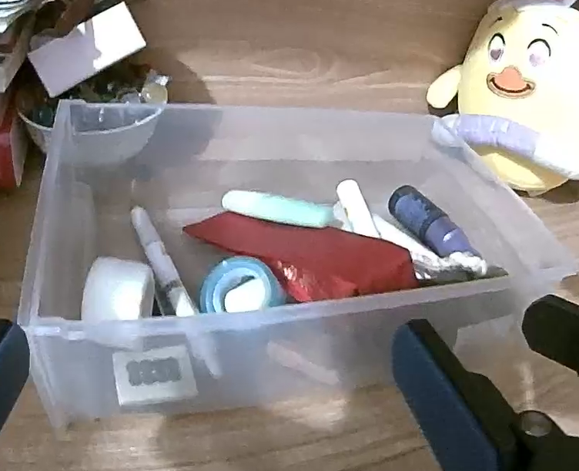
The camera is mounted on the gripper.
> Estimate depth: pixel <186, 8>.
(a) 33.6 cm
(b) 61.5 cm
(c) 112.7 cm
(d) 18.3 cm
(a) 33.6 cm
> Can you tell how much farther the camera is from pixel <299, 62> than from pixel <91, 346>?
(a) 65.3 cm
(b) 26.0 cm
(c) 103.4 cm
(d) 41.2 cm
(b) 26.0 cm
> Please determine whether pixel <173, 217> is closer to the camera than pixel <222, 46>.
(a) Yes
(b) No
(a) Yes
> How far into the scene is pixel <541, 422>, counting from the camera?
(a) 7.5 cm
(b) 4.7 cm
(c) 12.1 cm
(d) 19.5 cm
(a) 7.5 cm
